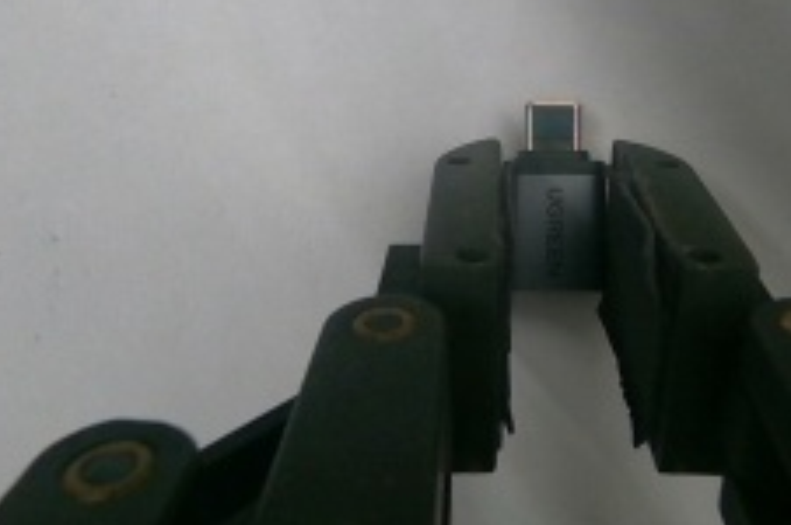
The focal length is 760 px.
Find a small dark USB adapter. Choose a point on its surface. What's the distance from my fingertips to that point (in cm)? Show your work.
Where the fingertips would meet: pixel (555, 233), depth ≈ 11.2 cm
Small dark USB adapter: pixel (554, 180), depth ≈ 9.4 cm
Ahead = object depth - fingertip depth = 9.4 - 11.2 = -1.8 cm
Right of the fingertips ≈ -0.2 cm
Down from the fingertips ≈ -0.8 cm
Straight-line distance = sqrt(ahead^2 + right^2 + down^2) = sqrt((-1.8)^2 + (-0.2)^2 + (-0.8)^2) = 2.0 cm
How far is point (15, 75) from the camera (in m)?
0.120
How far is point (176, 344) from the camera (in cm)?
11.7
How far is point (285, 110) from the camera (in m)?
0.118
